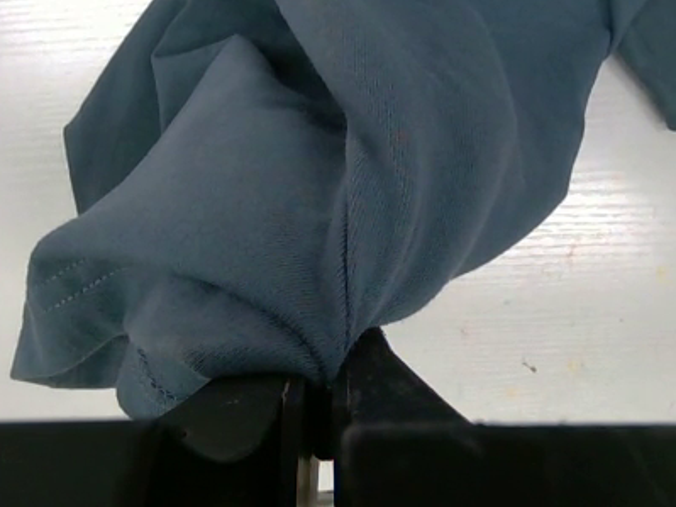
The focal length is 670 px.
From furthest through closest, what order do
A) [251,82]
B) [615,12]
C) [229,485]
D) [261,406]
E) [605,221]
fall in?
[605,221] > [615,12] > [251,82] > [261,406] > [229,485]

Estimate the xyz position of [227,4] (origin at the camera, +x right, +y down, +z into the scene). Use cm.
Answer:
(-4.6, -10.5, 27.8)

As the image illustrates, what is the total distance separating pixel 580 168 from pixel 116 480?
33.3 centimetres

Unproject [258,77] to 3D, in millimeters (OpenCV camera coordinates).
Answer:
(-30, -67, 250)

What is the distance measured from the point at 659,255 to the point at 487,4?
0.554 ft

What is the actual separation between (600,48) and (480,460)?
0.32 metres

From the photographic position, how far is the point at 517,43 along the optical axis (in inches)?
11.64

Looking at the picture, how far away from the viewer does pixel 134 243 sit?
0.455 ft

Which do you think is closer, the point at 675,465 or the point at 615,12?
the point at 675,465

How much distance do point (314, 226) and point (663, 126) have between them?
0.890 feet

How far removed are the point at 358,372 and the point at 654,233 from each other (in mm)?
305

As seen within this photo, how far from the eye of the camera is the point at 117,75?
0.972 ft

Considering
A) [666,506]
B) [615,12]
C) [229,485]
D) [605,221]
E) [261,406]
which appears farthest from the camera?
[605,221]

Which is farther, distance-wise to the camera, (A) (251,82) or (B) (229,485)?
(A) (251,82)

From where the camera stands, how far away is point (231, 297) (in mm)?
121

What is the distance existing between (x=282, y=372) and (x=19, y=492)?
6.8 centimetres

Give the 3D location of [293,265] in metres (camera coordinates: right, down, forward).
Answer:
(-0.008, 0.002, 0.121)

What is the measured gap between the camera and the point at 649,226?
1.147 feet

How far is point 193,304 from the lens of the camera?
121 millimetres

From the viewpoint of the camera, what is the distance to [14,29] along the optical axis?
1.001 ft

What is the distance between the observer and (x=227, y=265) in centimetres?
12.1

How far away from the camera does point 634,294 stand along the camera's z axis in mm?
361
